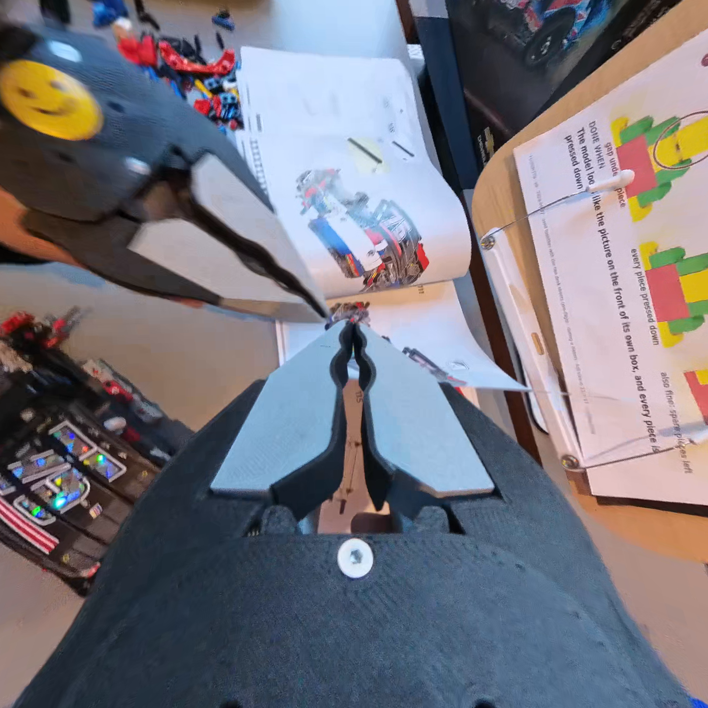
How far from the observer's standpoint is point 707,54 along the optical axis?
170mm

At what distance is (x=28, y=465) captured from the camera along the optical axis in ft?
0.583

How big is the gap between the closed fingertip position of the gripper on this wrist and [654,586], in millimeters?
426

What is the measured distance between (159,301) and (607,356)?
0.372m

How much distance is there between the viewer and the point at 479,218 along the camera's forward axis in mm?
277

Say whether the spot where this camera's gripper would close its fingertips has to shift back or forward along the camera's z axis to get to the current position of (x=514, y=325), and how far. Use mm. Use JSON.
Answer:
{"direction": "forward", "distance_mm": 94}

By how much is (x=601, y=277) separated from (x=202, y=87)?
420mm

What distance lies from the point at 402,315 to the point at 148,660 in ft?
0.950

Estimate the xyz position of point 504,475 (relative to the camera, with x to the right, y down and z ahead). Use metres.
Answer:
(0.034, 0.028, 0.068)

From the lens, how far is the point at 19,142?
0.106 m

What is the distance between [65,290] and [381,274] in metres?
0.280

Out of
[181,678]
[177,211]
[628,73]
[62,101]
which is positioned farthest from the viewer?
[628,73]

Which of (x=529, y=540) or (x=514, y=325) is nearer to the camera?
(x=529, y=540)

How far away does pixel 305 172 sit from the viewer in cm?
28.3

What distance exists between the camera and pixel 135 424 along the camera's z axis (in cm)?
23.2

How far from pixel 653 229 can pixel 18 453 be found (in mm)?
422

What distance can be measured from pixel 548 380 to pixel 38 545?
1.176ft

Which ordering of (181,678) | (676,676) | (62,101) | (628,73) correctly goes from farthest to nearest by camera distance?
1. (676,676)
2. (628,73)
3. (62,101)
4. (181,678)

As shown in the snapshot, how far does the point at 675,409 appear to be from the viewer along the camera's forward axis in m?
0.197

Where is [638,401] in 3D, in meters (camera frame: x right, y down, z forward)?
(0.200, 0.033, 0.209)

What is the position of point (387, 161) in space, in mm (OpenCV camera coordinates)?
(34, -198, 305)

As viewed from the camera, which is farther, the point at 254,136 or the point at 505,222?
the point at 254,136

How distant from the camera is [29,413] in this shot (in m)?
0.206

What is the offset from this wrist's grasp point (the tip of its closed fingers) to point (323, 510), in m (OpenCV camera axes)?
(-0.027, 0.153, 0.111)

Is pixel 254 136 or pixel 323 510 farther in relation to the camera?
pixel 254 136

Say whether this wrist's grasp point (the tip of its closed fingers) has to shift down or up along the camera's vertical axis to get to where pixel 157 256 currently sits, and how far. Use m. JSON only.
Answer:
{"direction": "up", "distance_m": 0.029}

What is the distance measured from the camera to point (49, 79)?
11.0 centimetres
